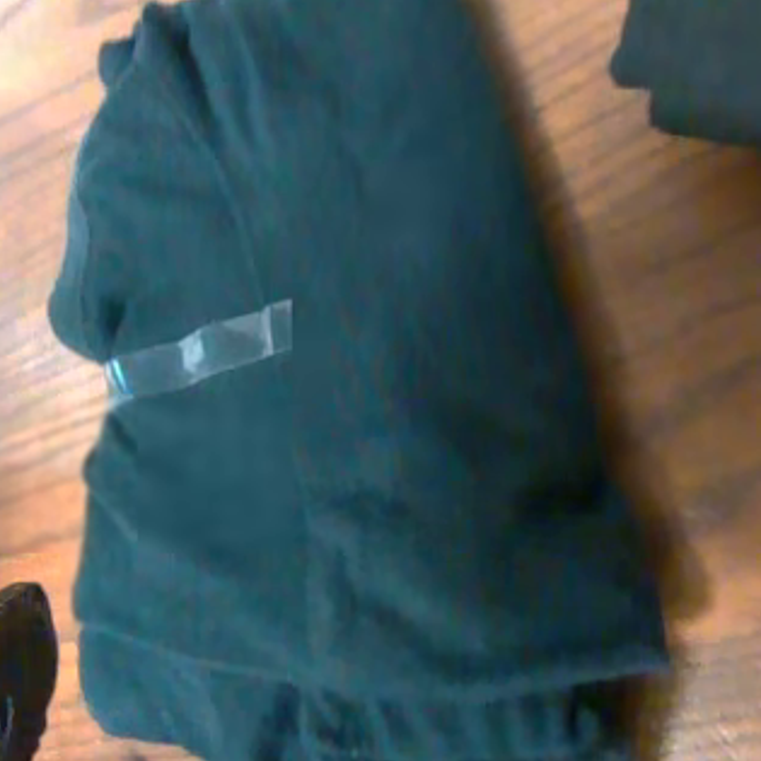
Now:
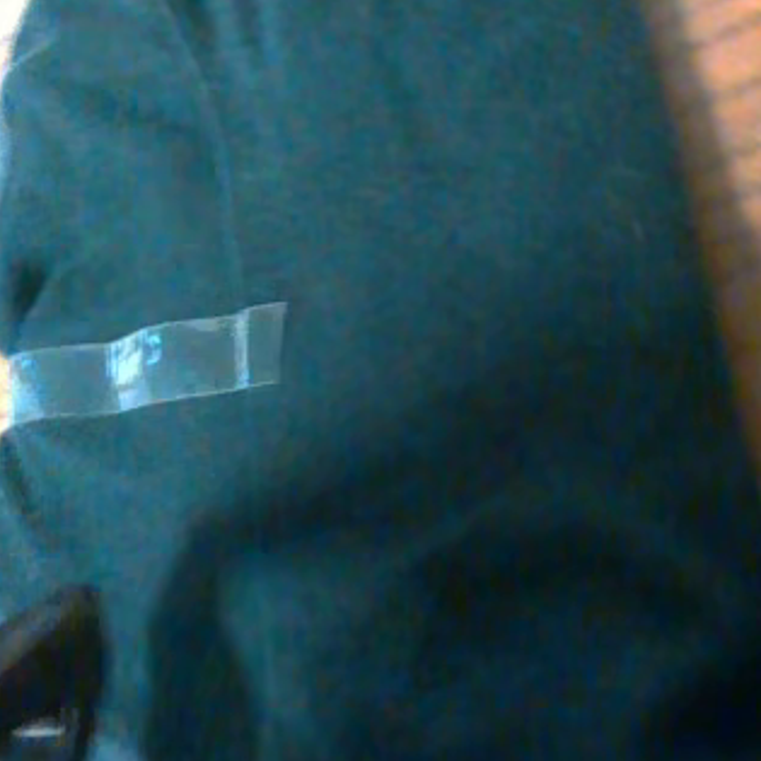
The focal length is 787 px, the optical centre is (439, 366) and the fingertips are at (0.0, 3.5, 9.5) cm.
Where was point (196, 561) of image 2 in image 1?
[256, 462]
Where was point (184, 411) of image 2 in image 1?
[235, 375]
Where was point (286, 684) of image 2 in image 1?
[320, 518]
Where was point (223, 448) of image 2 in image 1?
[263, 394]
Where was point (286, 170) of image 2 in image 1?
[281, 217]
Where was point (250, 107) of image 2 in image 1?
[252, 180]
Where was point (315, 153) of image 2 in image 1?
[299, 205]
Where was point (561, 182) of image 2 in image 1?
[455, 207]
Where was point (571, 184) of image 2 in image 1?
[460, 208]
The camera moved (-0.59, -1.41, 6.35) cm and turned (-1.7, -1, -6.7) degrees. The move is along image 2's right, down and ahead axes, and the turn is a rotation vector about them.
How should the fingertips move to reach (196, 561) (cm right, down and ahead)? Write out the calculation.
Same point in image 1: (256, 462)
Lens distortion: small
Corrected for the turn = (256, 462) rotated by (1.7, 1, 6.7) degrees = (262, 417)
Shift in y = 417 - 561 = -144 px
Pixels from centre = 417 - 366 = 51 px
Depth = (focal length * move down - pixels from centre * move ahead) / shift = (787 * (-1.41) - 51 * 6.35) / (-144) = (-1109.67 - 323.85) / (-144) = -1433.52 / (-144) = 10.0 cm
Right of the camera = (x - centre x) * depth / focal length = (196 - 439) * 10.0 / 787 = -3.1 cm
Down from the camera = (y - centre y) * depth / focal length = (561 - 366) * 10.0 / 787 = 2.5 cm
From the fingertips = (right, down, depth) - fingertips = (-3.1, 2.5, 10.0) - (0.0, 3.5, 9.5) = (-3.1, -1.0, 0.5) cm
Would closing now pinch that exact spot? maybe
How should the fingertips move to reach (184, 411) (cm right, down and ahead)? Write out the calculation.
Same point in image 1: (235, 375)
Lens distortion: small
Corrected for the turn = (235, 375) rotated by (1.7, 1, 6.7) degrees = (251, 329)
Shift in y = 329 - 411 = -82 px
Pixels from centre = 329 - 366 = -37 px
Depth = (focal length * move down - pixels from centre * move ahead) / shift = (787 * (-1.41) - (-37) * 6.35) / (-82) = (-1109.67 - (-234.95)) / (-82) = -874.72 / (-82) = 10.7 cm
Right of the camera = (x - centre x) * depth / focal length = (184 - 439) * 10.7 / 787 = -3.5 cm
Down from the camera = (y - centre y) * depth / focal length = (411 - 366) * 10.7 / 787 = 0.6 cm
From the fingertips = (right, down, depth) - fingertips = (-3.5, 0.6, 10.7) - (0.0, 3.5, 9.5) = (-3.5, -2.9, 1.2) cm
Would closing now pinch that exact spot? no
